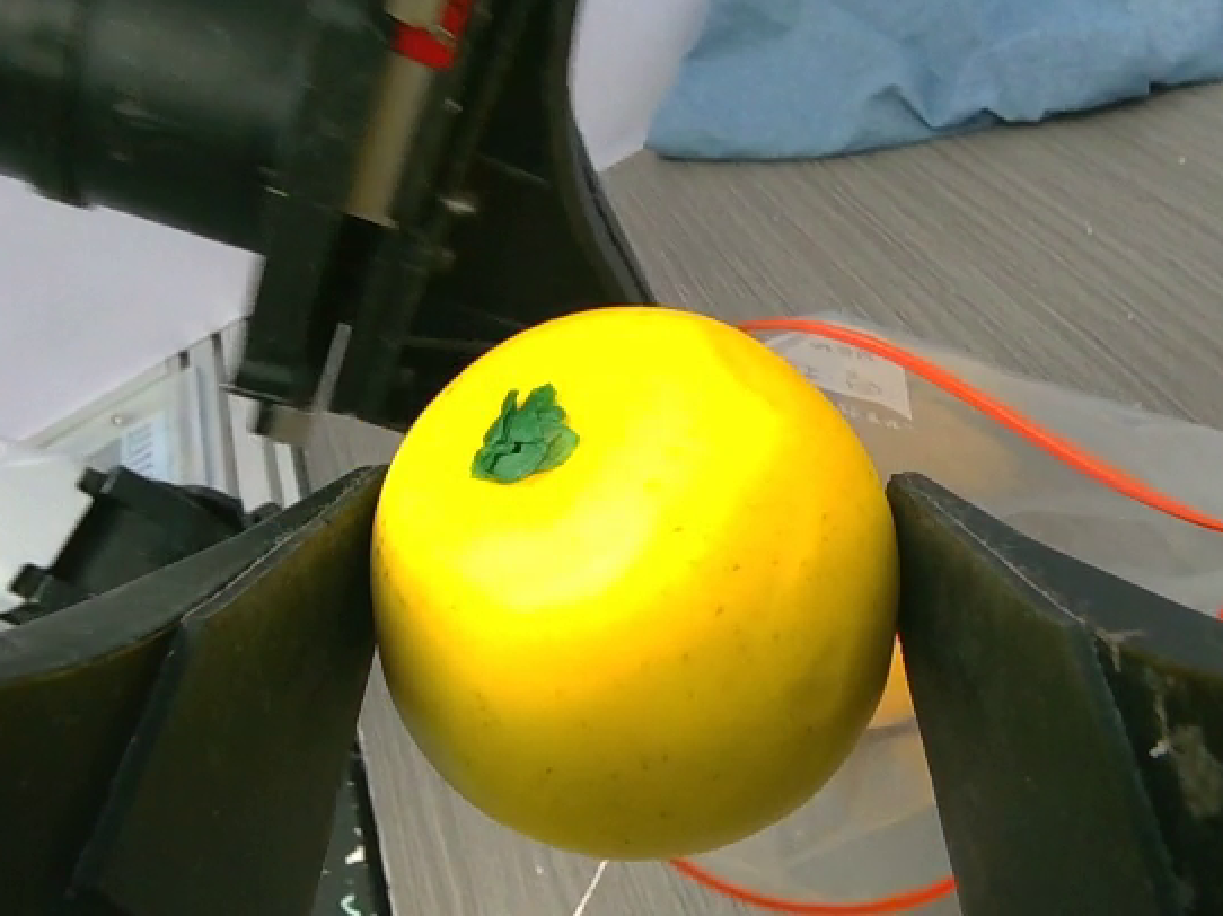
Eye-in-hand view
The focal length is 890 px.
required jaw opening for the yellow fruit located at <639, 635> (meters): 0.070
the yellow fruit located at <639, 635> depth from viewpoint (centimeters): 10.0
